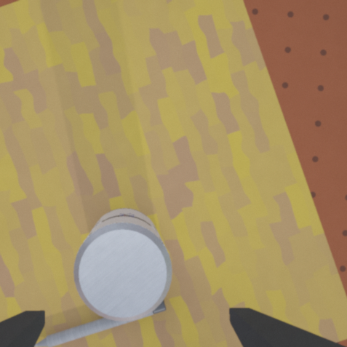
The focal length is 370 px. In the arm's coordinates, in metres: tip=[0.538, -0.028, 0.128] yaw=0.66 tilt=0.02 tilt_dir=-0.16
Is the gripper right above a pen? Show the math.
Pen: pixel (87, 329)
Where the gripper would land: (133, 262)
Error right in the picture ≈ -0.045 m
Error up in the picture ≈ -0.089 m
Picture right, in the arm's axes = (cos(yaw), sin(yaw)) = (cos(0.66), sin(0.66)) = (0.790, 0.613)
Picture up, in the arm's axes = (-sin(yaw), cos(yaw)) = (-0.613, 0.790)
Move = error right · picture right + error up · picture up = -0.045 · (0.790, 0.613) + (-0.089) · (-0.613, 0.790) = (0.019, -0.098) m
New position = tip + move = (0.538, -0.028) + (0.019, -0.098) = (0.557, -0.126) m
Length of the move = √(0.019² + (-0.098)²) = 0.100 m
Lined up (within 0.02 m)? 0.100 ≥ 0.02, so no
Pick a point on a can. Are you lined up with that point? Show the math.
Can: pixel (123, 266)
Where the gripper would land: (133, 262)
Error right in the picture ≈ -0.007 m
Error up in the picture ≈ -0.002 m
Picture right, in the arm's axes = (cos(yaw), sin(yaw)) = (cos(0.66), sin(0.66)) = (0.790, 0.613)
Picture up, in the arm's axes = (-sin(yaw), cos(yaw)) = (-0.613, 0.790)
Move = error right · picture right + error up · picture up = -0.007 · (0.790, 0.613) + (-0.002) · (-0.613, 0.790) = (-0.004, -0.006) m
New position = tip + move = (0.538, -0.028) + (-0.004, -0.006) = (0.534, -0.034) m
Length of the move = √((-0.004)² + (-0.006)²) = 0.007 m
Lined up (within 0.02 m)? 0.007 < 0.02, so yes
